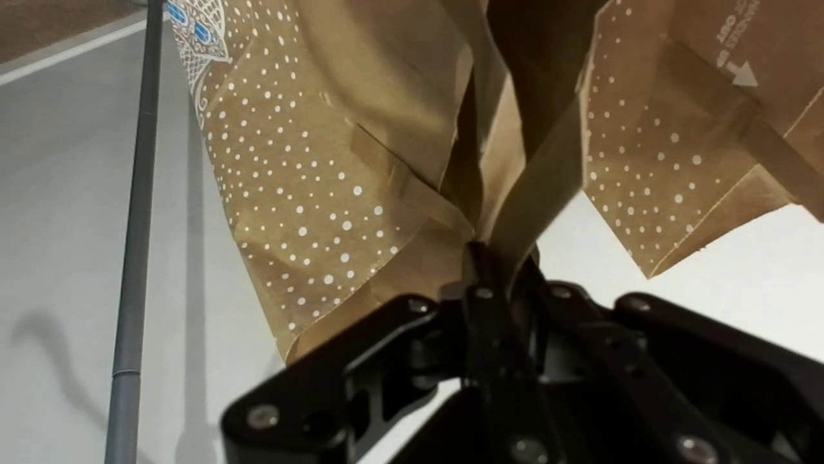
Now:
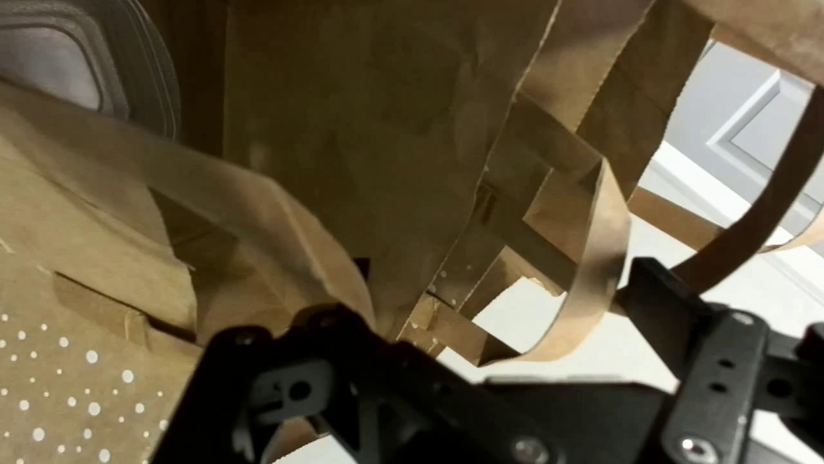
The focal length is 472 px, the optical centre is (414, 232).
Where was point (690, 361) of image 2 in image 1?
on the gripper
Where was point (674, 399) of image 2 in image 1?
on the gripper
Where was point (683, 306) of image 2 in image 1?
on the gripper
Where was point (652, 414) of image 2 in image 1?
on the gripper
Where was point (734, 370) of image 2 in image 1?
on the gripper
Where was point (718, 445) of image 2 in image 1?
on the gripper
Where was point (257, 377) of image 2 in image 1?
on the gripper
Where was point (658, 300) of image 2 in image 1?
on the gripper
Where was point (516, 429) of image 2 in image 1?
on the gripper
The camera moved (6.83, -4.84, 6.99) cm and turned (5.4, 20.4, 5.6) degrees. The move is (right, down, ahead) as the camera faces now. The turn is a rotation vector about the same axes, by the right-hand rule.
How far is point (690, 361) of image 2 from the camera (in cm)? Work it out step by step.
In image 1: it moves with the camera, so can't triangulate
Depth ≈ 9.3 cm
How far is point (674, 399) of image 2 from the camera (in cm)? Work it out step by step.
In image 1: it moves with the camera, so can't triangulate
Depth ≈ 8.0 cm
